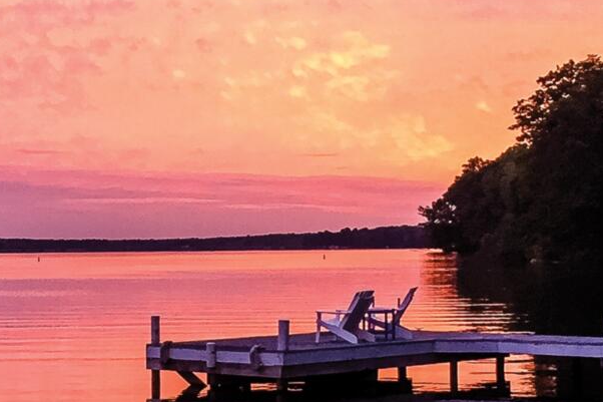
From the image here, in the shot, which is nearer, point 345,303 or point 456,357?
point 456,357

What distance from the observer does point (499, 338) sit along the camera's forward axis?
1137 inches

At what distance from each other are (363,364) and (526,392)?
11.2 ft

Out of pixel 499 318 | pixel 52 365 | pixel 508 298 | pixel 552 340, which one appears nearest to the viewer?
pixel 552 340

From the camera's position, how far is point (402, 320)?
50032 mm

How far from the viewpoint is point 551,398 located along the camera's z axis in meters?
27.3

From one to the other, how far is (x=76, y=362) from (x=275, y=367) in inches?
411

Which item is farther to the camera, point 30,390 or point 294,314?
point 294,314

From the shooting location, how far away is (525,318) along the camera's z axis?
5053cm

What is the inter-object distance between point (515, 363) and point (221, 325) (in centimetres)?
1592

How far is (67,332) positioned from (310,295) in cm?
3397

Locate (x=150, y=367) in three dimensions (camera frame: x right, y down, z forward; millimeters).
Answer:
(-2946, 3253, 27442)

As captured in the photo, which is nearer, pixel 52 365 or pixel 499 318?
pixel 52 365

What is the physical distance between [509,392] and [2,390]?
10.2m

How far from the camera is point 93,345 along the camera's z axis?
40.4 meters

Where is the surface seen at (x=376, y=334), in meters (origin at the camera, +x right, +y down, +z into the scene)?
(1.54, 2.76, 29.24)

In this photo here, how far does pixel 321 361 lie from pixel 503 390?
13.9 feet

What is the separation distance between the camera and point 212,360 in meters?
26.6

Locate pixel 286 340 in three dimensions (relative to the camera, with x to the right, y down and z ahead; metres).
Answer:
(-0.27, 2.59, 26.24)

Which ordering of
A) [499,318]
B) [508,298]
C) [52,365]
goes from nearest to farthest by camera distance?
1. [52,365]
2. [499,318]
3. [508,298]

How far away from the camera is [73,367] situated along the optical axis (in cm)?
3350

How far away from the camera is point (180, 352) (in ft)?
90.0

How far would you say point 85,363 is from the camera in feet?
113
